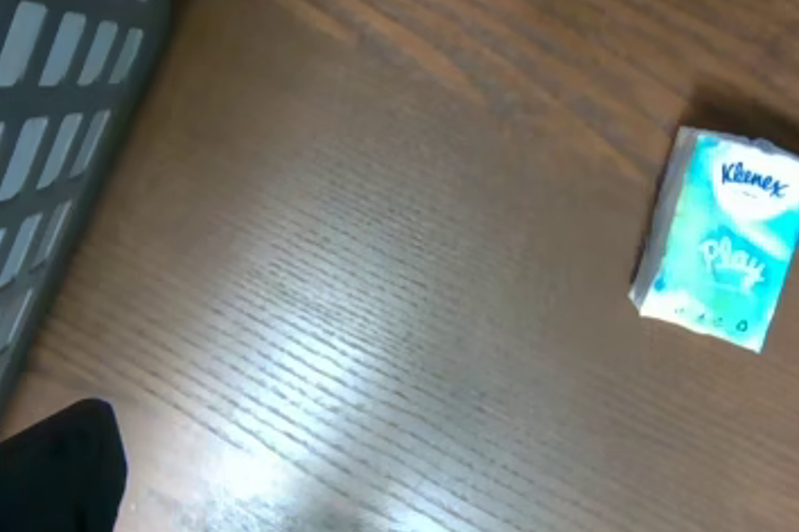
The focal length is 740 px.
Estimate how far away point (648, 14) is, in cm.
29.9
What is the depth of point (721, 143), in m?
0.273
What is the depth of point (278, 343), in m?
0.318
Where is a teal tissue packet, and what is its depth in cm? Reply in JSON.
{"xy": [739, 185], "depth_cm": 27.4}
